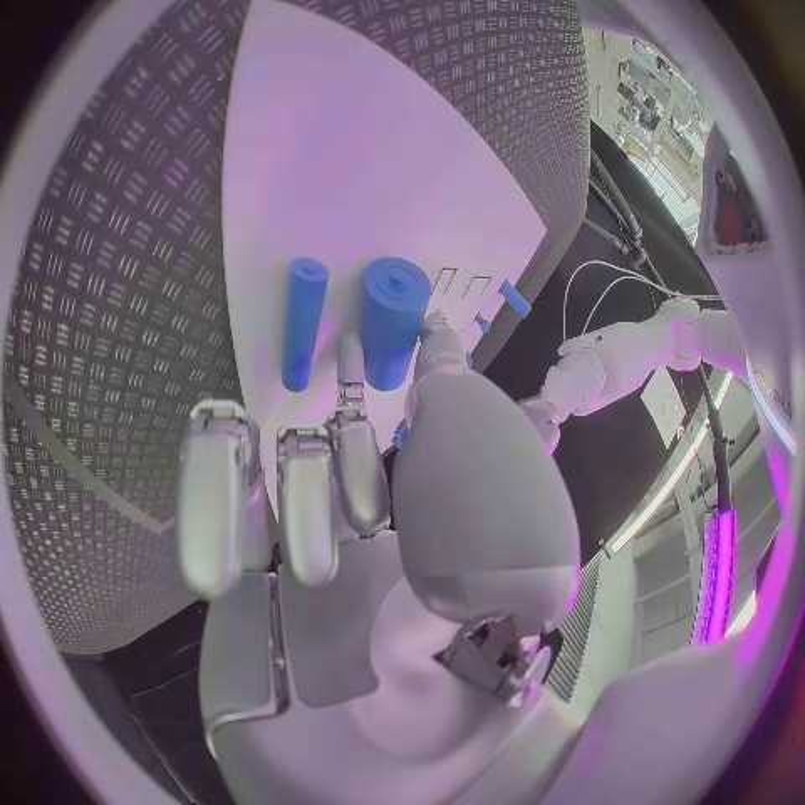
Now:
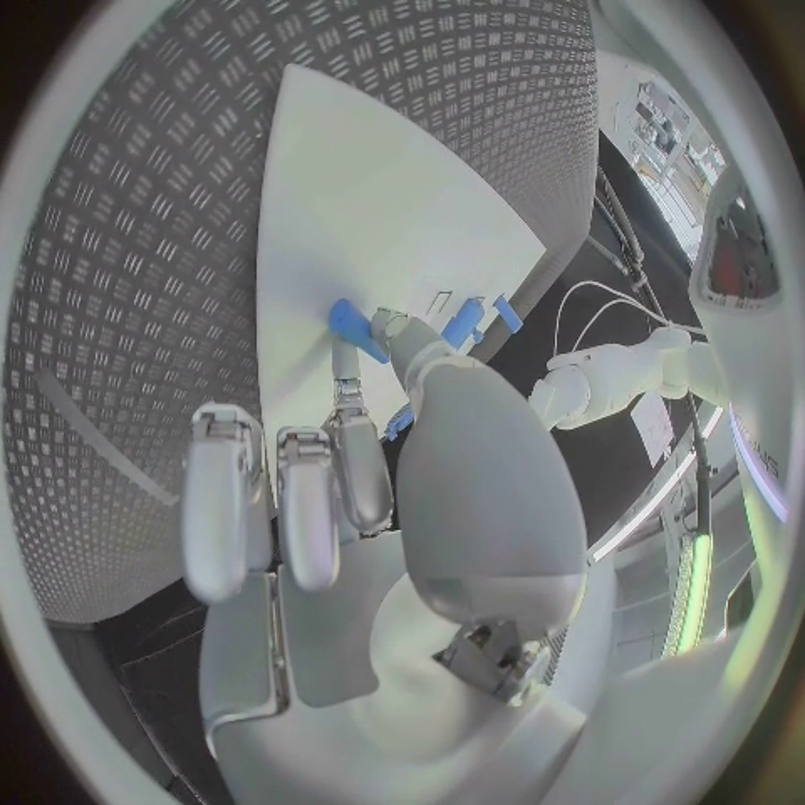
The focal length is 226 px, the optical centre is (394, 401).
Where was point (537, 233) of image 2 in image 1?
[538, 211]
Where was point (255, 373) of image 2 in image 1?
[241, 392]
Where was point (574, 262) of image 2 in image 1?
[574, 245]
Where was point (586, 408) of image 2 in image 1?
[601, 391]
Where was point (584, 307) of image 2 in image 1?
[591, 287]
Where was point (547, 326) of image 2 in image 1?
[554, 311]
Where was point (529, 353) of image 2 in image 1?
[537, 342]
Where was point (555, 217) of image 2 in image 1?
[555, 193]
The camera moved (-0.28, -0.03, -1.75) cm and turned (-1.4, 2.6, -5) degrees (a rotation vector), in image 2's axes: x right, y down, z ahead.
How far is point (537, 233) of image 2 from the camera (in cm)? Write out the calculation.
In image 1: (538, 211)
Lens distortion: too large to triangulate
Depth: about 22.2 cm
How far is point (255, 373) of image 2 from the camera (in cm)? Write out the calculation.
In image 1: (241, 392)
Lens distortion: too large to triangulate
Depth: about 11.3 cm
